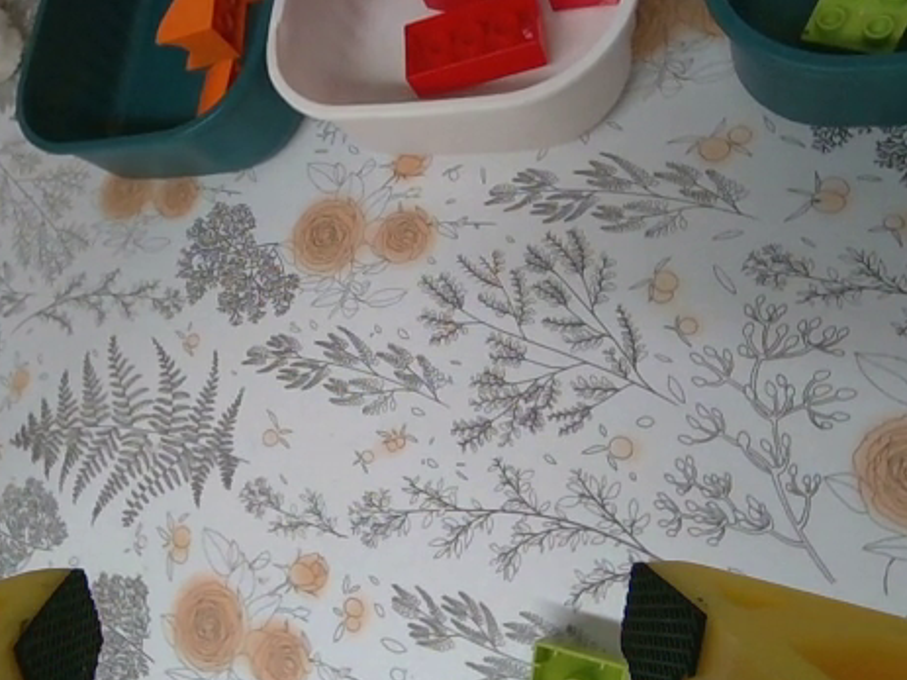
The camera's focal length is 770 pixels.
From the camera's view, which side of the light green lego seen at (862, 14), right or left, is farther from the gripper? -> right
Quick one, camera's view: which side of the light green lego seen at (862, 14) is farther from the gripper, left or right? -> right
